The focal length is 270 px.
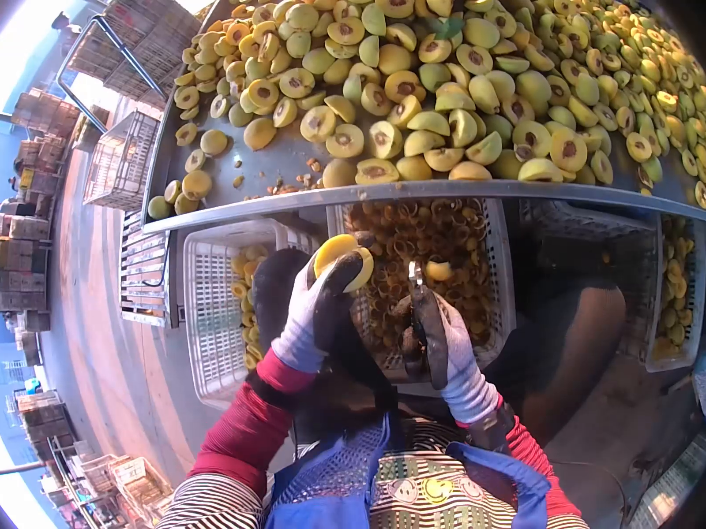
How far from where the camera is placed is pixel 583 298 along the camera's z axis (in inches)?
9.92

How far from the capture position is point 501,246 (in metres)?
0.464

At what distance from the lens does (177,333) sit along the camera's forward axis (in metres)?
1.164

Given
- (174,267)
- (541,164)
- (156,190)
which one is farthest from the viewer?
(174,267)

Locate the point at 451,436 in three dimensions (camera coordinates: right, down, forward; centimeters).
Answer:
(13.5, 22.8, 29.2)

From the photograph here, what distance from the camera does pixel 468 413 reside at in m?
0.247

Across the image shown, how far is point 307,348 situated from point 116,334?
6.386ft

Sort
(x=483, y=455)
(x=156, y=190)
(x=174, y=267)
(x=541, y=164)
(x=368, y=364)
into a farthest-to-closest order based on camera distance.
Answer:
(x=174, y=267)
(x=156, y=190)
(x=368, y=364)
(x=541, y=164)
(x=483, y=455)

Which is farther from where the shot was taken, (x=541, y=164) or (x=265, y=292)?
(x=265, y=292)

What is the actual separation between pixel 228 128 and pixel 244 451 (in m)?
0.619

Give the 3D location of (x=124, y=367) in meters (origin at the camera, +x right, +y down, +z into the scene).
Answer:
(-1.580, 0.711, 1.271)

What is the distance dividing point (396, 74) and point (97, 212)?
2.488 metres

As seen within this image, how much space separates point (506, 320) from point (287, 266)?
0.401m

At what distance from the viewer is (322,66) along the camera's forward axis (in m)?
0.382

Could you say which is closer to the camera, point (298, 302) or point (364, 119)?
point (298, 302)

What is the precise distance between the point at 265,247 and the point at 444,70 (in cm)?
74.9

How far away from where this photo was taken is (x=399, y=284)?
66.6 centimetres

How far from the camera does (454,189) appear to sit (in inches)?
12.51

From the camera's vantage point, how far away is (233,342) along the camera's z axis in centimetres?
85.8

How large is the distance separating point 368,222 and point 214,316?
0.573 metres

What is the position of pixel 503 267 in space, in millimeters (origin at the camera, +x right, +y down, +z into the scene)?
(287, 3, 461)

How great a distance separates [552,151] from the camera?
28.4 cm

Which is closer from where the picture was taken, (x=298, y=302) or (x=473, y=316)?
(x=298, y=302)
